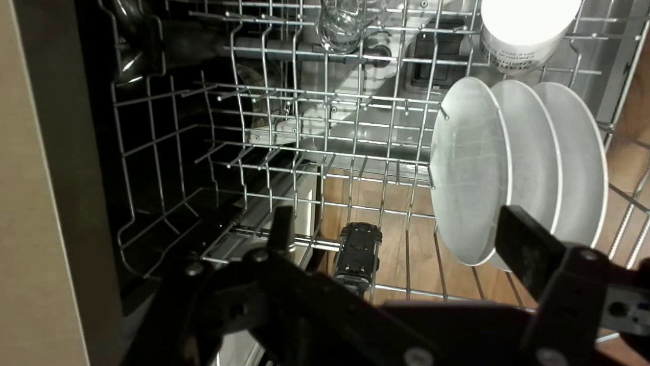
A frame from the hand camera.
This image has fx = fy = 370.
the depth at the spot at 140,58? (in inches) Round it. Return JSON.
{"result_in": 16}

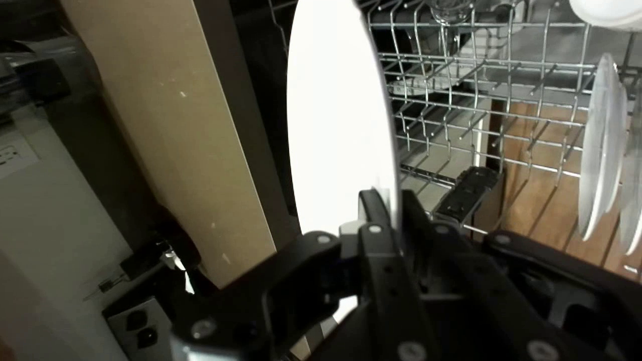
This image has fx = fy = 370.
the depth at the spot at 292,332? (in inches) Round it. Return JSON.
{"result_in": 4}

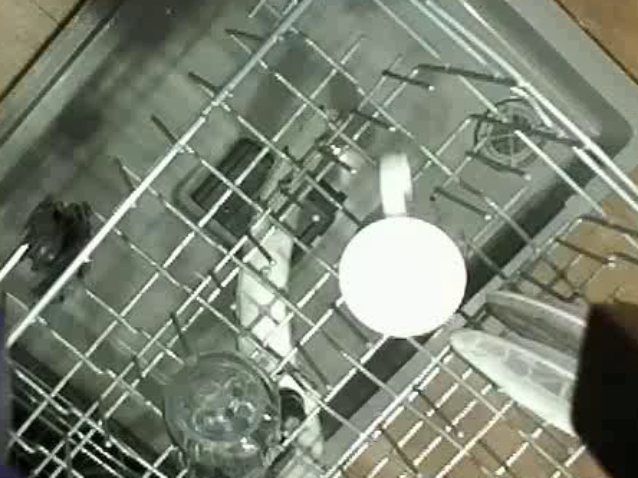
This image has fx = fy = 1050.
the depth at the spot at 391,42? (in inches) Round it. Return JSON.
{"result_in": 42}

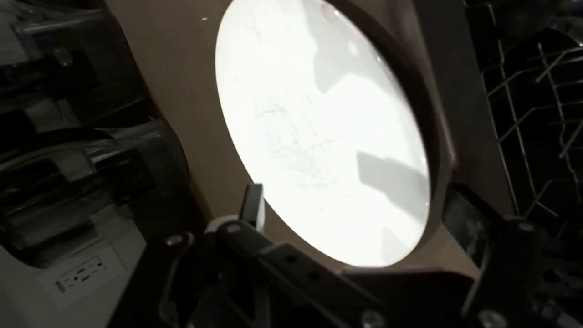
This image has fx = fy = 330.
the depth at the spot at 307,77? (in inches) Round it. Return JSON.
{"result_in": 8}

